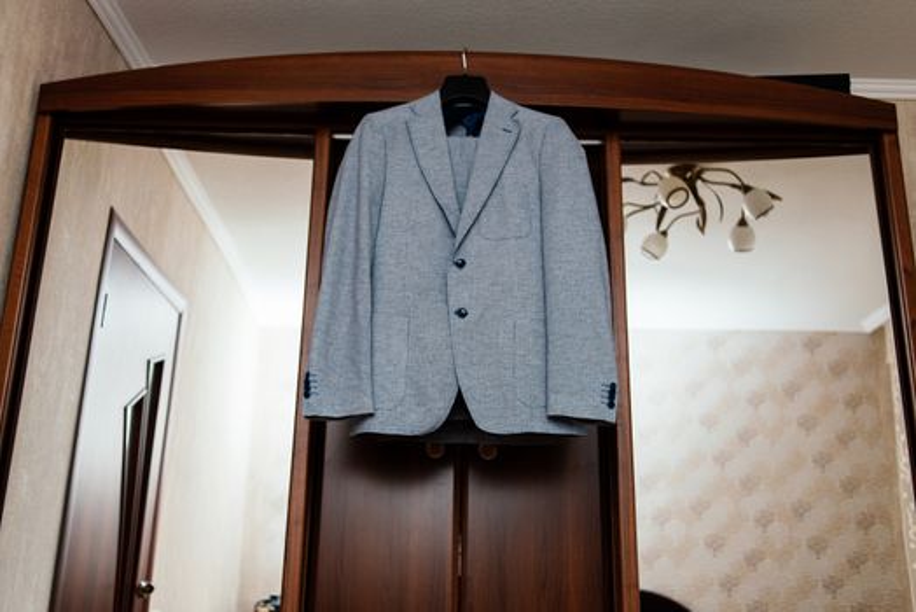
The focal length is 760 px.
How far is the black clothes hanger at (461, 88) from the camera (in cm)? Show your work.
Opposite edges: (467, 52), (446, 133)
True size ≈ 19.3 cm
Size in pixels = sqrt((467 - 446)^2 + (133 - 52)^2) = 84 px
Depth = focal length * true size / size in pixels = 760 * 19.3 / 84 = 174.6 cm
